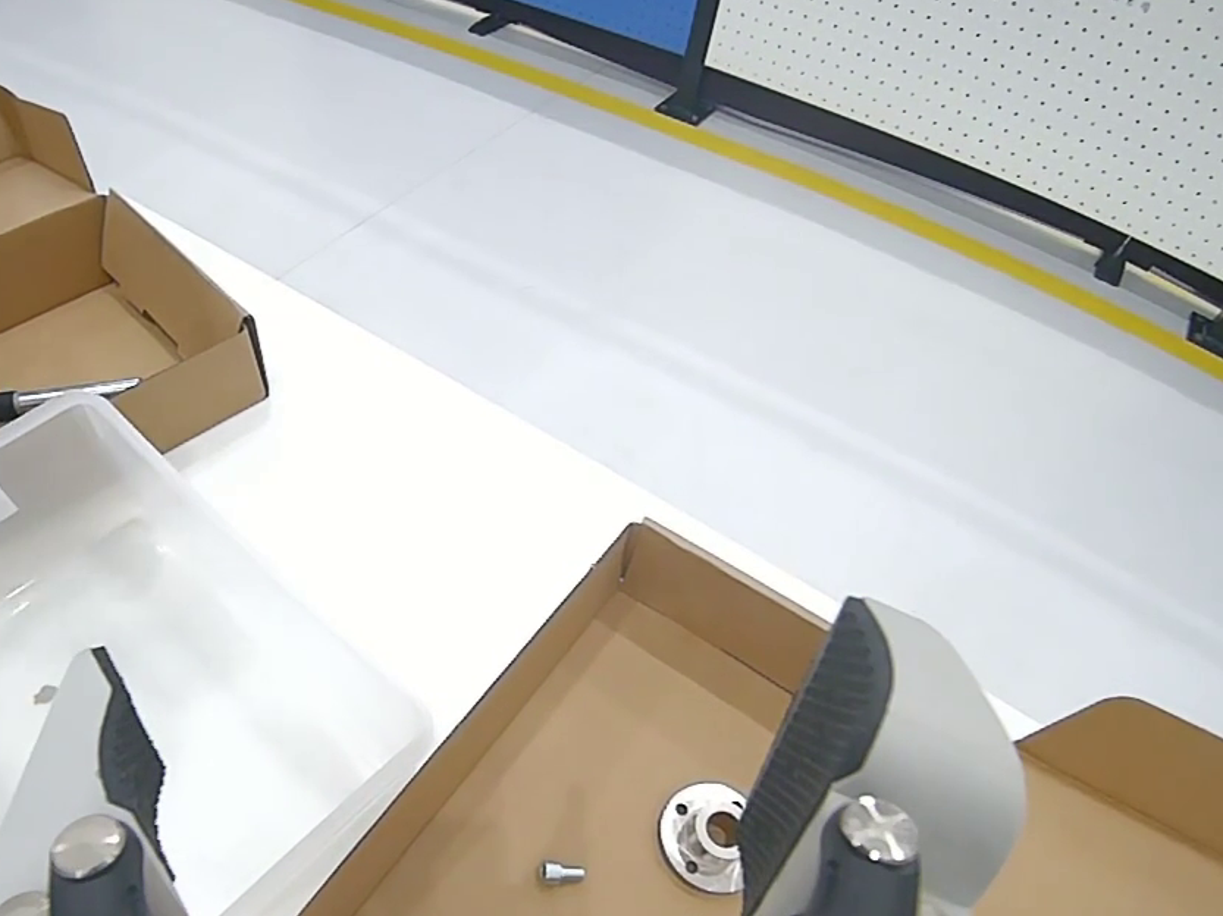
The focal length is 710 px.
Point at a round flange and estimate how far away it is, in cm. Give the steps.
Position in the image: (693, 830)
Edges: (698, 892), (702, 782)
Size in pixels = sqrt((702 - 698)**2 + (892 - 782)**2) = 110 px
True size ~ 5.2 cm
Depth = focal length * true size / size in pixels = 710 * 5.2 / 110 = 33.6 cm
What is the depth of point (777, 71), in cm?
144.1
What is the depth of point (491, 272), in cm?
128.7
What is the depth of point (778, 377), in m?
1.175
